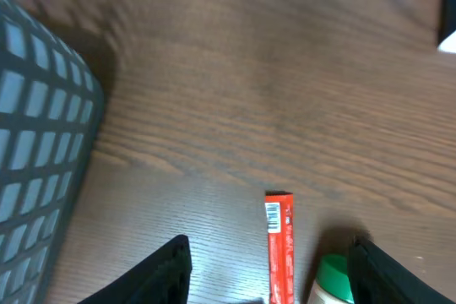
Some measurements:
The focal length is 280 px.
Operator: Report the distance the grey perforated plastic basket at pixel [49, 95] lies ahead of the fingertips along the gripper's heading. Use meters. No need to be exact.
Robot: 0.11 m
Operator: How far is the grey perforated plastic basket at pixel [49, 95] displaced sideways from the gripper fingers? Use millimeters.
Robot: Left by 147 mm
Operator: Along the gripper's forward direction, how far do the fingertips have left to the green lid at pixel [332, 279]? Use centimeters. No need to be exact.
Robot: 11 cm
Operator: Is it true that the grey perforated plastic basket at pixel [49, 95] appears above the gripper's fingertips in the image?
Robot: Yes
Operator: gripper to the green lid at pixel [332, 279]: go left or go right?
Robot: Right
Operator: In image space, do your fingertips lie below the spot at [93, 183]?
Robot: Yes
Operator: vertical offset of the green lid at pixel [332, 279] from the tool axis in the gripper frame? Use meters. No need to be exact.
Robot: Down by 0.16 m
